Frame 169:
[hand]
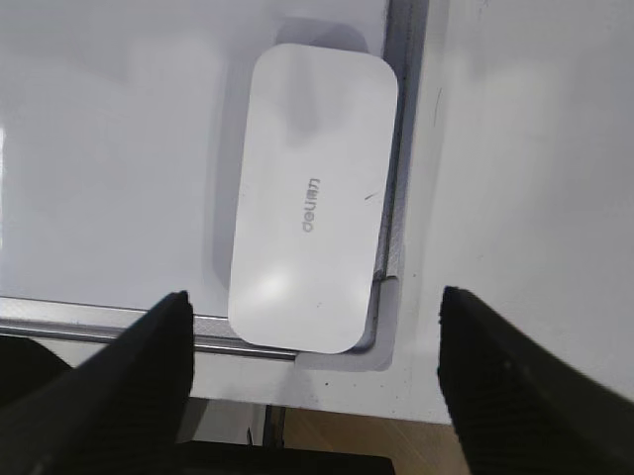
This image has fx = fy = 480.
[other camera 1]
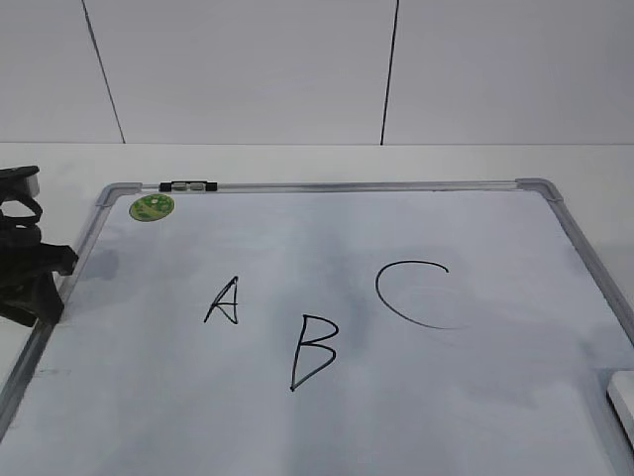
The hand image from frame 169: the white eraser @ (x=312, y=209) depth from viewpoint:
20.6 centimeters
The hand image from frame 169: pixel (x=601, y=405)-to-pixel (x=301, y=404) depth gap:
19.0 centimeters
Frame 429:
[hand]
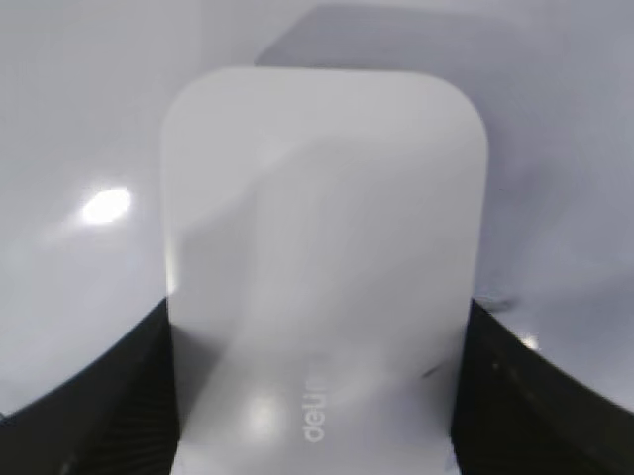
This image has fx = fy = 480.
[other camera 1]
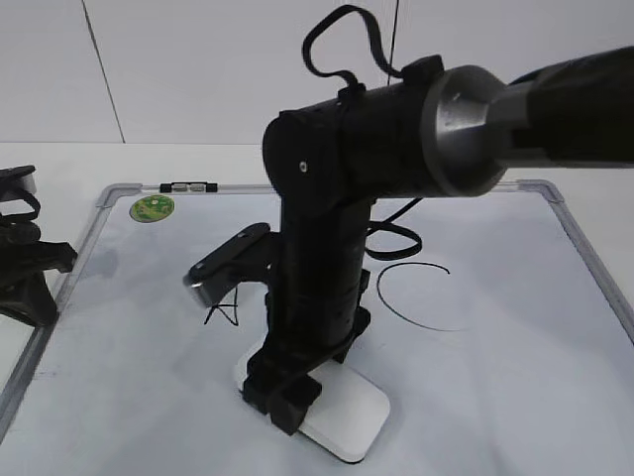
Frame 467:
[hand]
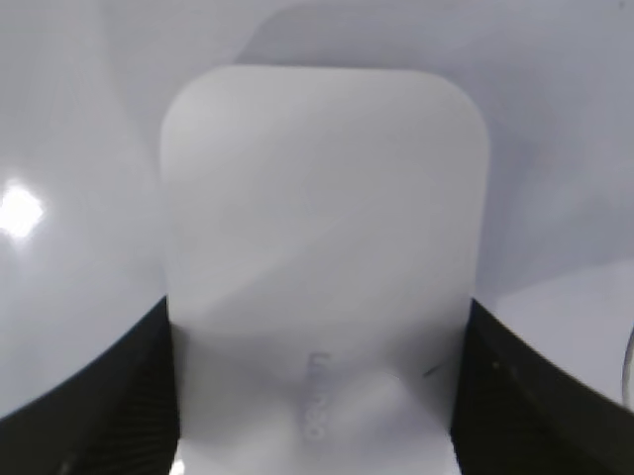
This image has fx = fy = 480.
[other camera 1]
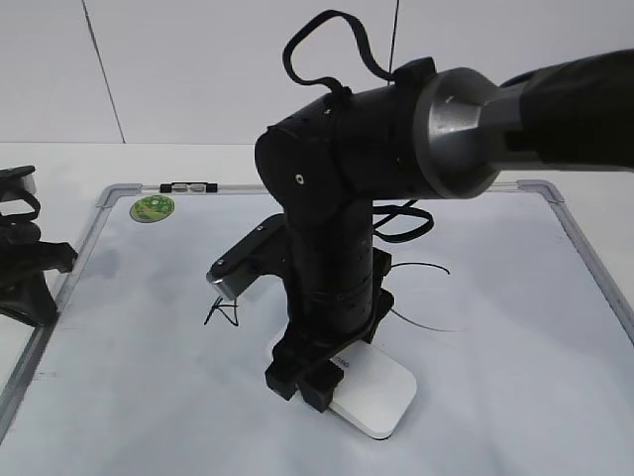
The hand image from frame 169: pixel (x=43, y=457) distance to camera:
6.0 centimeters
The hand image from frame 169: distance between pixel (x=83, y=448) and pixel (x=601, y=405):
7.4 centimeters
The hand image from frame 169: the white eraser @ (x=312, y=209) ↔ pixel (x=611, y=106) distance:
15.9 centimeters
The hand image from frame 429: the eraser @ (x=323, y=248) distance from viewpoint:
10.2 centimeters
